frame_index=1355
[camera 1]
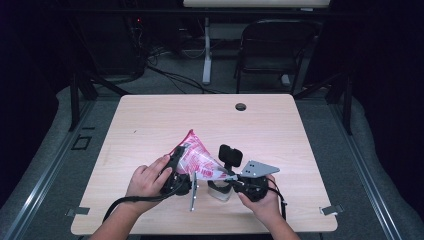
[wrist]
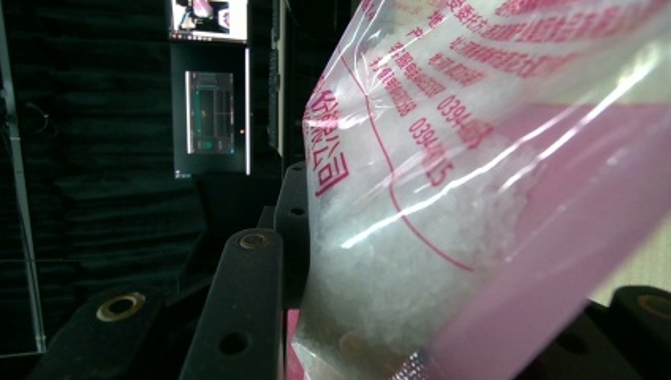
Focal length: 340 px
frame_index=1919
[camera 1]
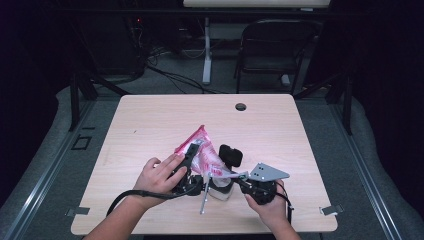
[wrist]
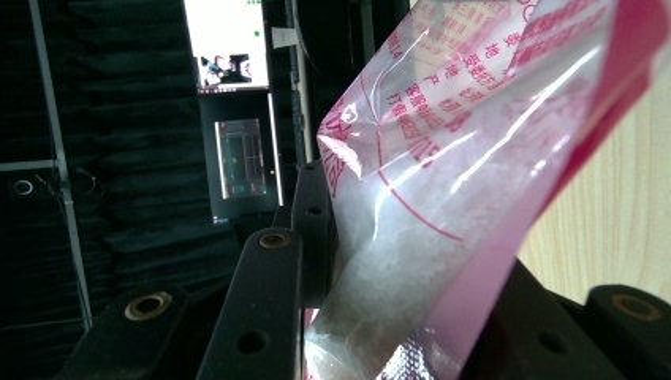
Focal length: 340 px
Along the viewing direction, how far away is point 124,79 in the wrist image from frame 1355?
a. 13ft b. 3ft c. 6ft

c

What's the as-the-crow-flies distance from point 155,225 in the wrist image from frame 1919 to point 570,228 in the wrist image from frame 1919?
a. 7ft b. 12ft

a

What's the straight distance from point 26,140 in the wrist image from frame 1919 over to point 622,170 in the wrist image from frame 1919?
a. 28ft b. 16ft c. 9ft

c

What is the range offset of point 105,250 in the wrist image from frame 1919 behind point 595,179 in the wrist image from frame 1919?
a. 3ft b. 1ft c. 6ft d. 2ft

c

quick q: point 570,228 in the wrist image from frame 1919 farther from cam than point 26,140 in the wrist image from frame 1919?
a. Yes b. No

b

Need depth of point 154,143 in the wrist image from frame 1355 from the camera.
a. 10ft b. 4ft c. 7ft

c

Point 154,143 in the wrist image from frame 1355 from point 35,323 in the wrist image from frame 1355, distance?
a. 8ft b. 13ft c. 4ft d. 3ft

c

